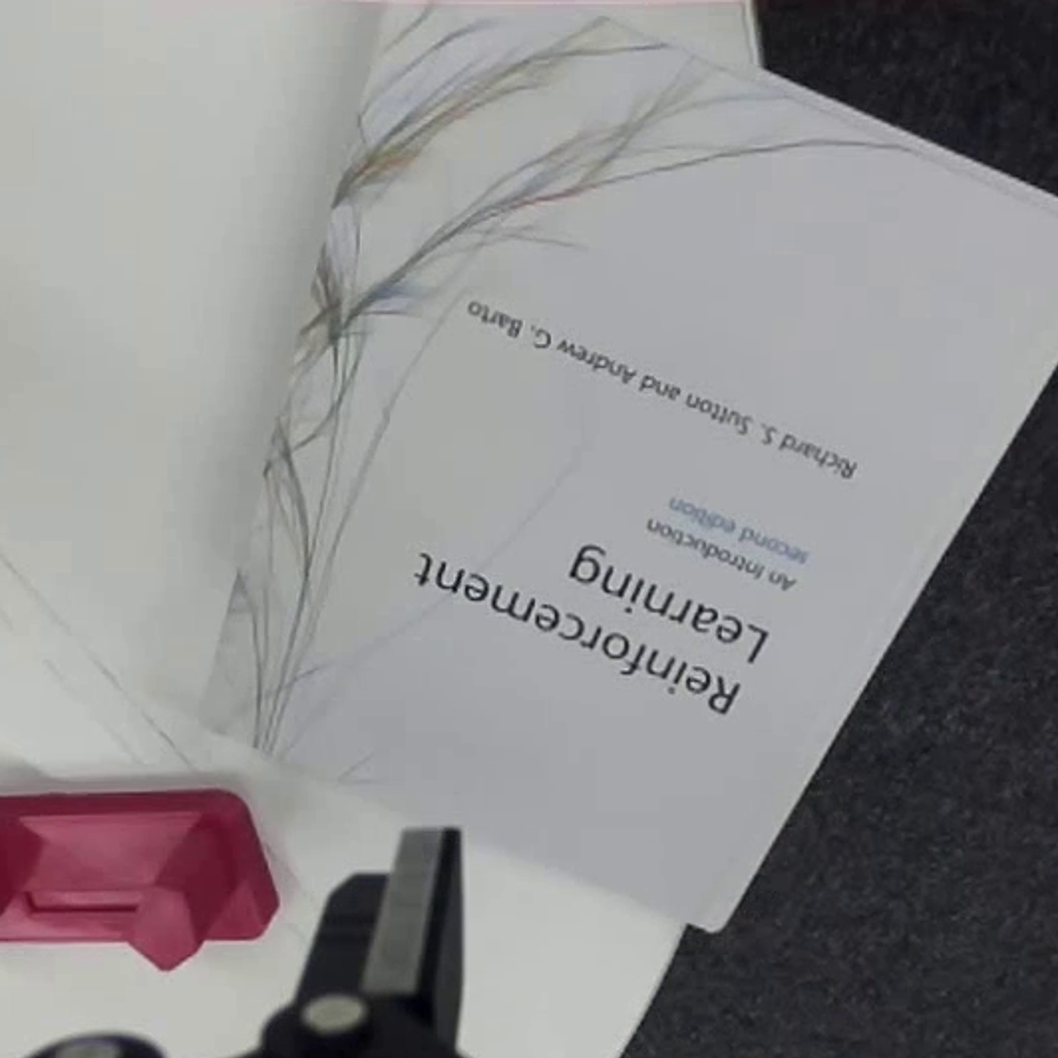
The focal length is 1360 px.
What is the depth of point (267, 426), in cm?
42.4
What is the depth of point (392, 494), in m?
0.384
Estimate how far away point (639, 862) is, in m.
0.435
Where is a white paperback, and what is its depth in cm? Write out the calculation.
Location: (701, 311)
Endpoints: (302, 328), (921, 586)
Apparent span = √((921 − 302)² + (586 − 328)²) = 671 px
Real span ≈ 18.1 cm
Distance = focal length × real span ÷ apparent span = 1360 × 18.1 ÷ 671 = 36.7 cm
